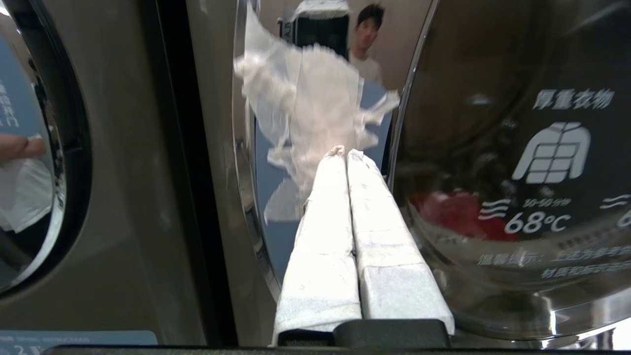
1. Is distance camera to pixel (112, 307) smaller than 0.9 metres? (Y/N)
Y.
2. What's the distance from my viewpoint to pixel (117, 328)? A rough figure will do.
It's 0.40 metres away.
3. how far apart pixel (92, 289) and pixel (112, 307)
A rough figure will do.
~0.03 metres
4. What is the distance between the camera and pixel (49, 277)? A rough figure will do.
It's about 0.36 metres away.
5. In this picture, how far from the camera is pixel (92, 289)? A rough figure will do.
Close to 0.37 metres.
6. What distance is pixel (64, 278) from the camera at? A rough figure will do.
Approximately 0.36 metres.
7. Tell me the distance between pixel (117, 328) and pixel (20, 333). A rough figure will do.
Close to 0.12 metres.
